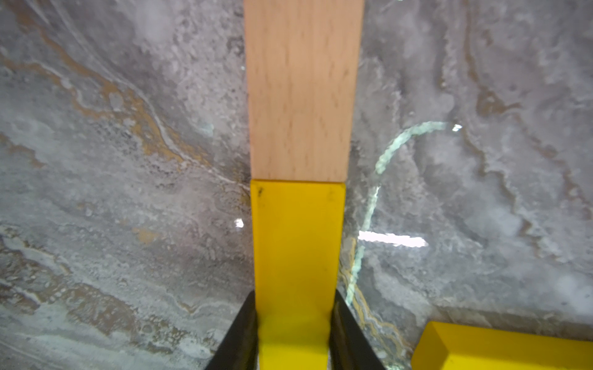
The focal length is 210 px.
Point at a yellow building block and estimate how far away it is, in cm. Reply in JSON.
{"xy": [297, 211], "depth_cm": 6.5}
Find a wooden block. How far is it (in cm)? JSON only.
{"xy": [301, 35], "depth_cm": 5.1}
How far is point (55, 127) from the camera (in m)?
0.075
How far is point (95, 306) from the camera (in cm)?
10.2
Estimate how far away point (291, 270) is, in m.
0.072
